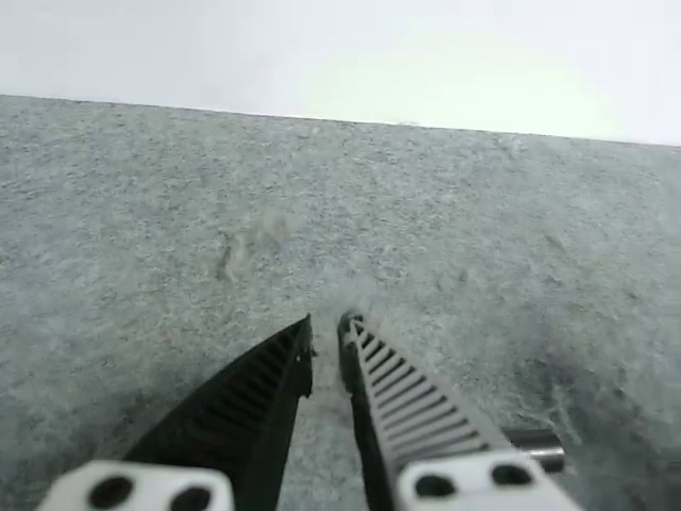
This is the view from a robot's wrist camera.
Determine whether the spot at column 568, row 438 or the spot at column 346, row 316 is closer to the camera.
[1] the spot at column 568, row 438
[2] the spot at column 346, row 316
-> 1
Compute the depth of the spot at column 487, row 390 in camera coordinates.
[1] 0.060m
[2] 0.118m
[3] 0.231m
[4] 0.452m
-> 3
Estimate the camera's range to the spot at column 533, row 241.
[1] 0.223m
[2] 0.156m
[3] 0.321m
-> 3
Work out how far the spot at column 364, row 397 is from the camera's viewpoint.
[1] 0.067m
[2] 0.102m
[3] 0.156m
[4] 0.237m
-> 2
